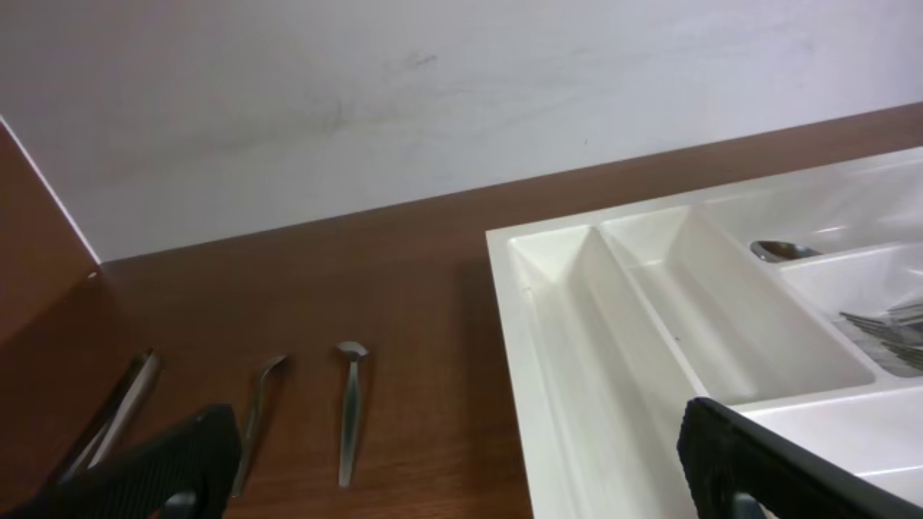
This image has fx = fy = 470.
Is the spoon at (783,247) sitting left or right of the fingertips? right
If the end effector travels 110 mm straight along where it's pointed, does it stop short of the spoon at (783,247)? Yes
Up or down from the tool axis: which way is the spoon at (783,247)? down
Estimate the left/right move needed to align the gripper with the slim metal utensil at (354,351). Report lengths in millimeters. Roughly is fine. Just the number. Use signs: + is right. -90
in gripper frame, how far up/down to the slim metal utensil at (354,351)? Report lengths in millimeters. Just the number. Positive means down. 166
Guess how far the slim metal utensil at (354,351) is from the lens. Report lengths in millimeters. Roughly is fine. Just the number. 389
